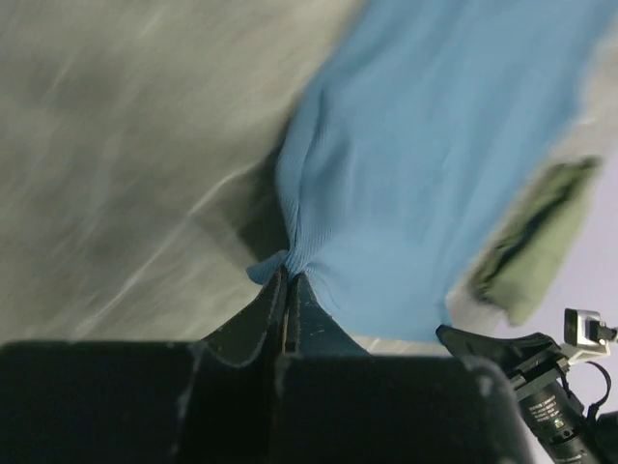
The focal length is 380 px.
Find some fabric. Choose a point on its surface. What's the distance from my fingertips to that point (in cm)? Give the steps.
Where the fingertips would meet: at (292, 279), depth ≈ 14.9 cm
Fabric: at (518, 271), depth ≈ 51.9 cm
Forward = object depth - fingertip depth = 51.9 - 14.9 = 37.0 cm
Right of the fingertips ≈ 29.7 cm
Down from the fingertips ≈ 3.3 cm
Straight-line distance = √(forward² + right² + down²) = √(37.0² + 29.7² + 3.3²) = 47.6 cm
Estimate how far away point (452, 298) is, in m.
0.50
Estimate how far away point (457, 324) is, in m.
0.58
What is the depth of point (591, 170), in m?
0.51
